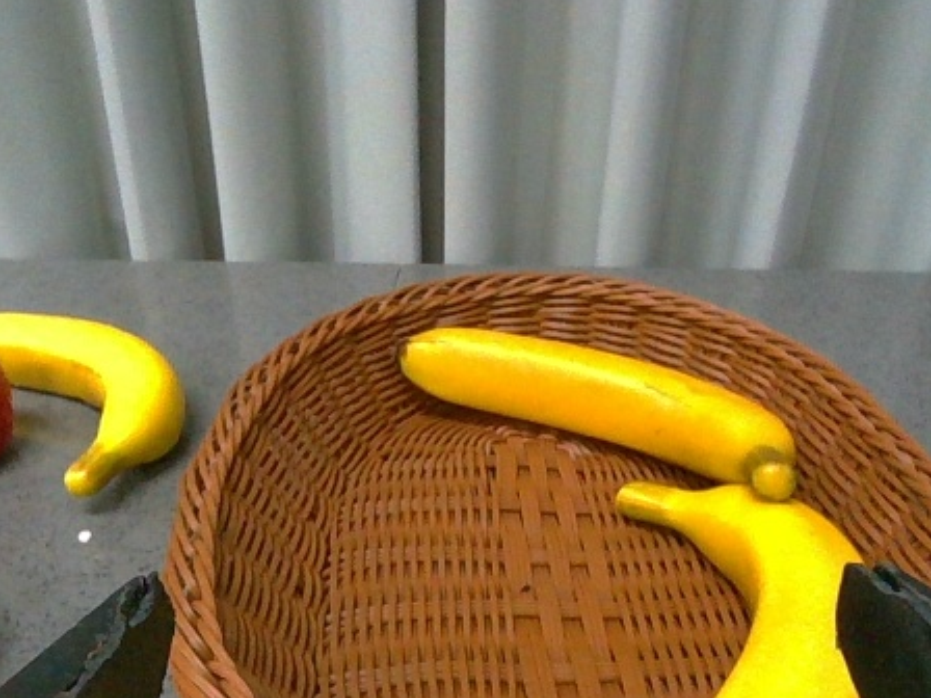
How far do I need to slide sideways to line up with the yellow banana at (x=676, y=416) in inches? 4.0 inches to the right.
Distance between end-effector fingertips and the basket at (x=445, y=665) in inches? 7.4 inches.
How far ahead of the fingertips is the yellow banana at (x=676, y=416), measured along the gripper's pointing direction in inches? 8.7 inches.
